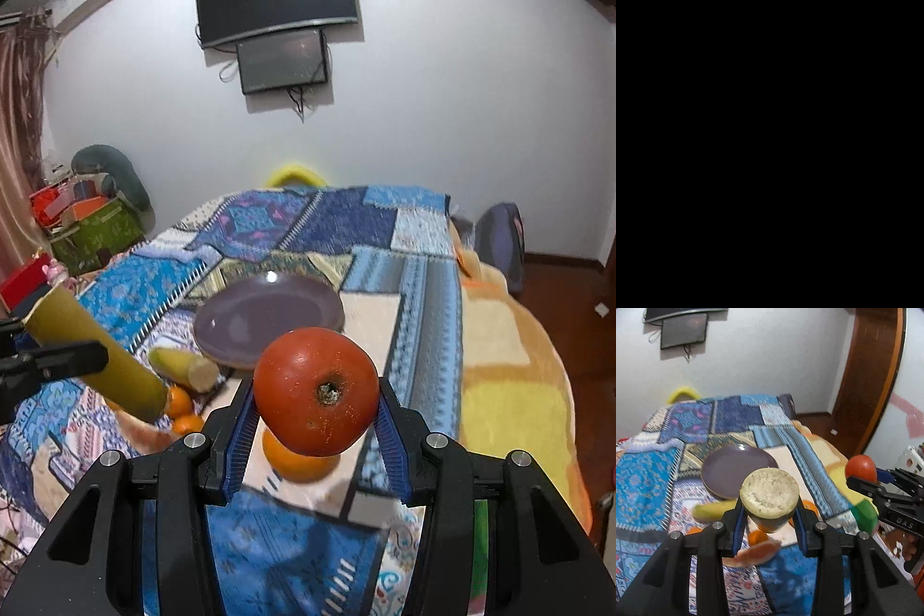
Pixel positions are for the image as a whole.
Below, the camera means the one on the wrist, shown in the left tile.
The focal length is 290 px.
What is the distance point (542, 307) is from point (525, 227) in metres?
0.49

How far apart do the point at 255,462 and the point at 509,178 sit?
1.63m

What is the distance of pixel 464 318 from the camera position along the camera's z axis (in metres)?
0.34

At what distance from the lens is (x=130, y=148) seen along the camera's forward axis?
1.28m

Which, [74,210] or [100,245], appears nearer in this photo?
[74,210]

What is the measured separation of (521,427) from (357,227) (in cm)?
45.7

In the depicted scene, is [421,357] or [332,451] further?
[421,357]

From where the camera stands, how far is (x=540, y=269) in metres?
1.36

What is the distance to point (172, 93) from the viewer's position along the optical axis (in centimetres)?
109.2

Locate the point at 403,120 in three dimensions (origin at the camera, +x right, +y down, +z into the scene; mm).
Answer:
(432, -864, 1094)

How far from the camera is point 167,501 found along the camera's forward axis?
4.9 cm

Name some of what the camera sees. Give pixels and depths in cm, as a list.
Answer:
- red tomato [317,391]: 8.9 cm
- patchwork blanket [369,237]: 53.7 cm
- purple plate [269,320]: 38.0 cm

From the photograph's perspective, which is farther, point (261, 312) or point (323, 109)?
point (323, 109)

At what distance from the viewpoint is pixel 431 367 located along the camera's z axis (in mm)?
295

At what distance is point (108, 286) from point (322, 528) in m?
0.51

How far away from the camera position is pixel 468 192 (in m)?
1.25

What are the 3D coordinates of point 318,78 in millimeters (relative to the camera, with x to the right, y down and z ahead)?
(43, -982, 972)

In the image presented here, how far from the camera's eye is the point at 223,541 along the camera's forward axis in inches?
6.64
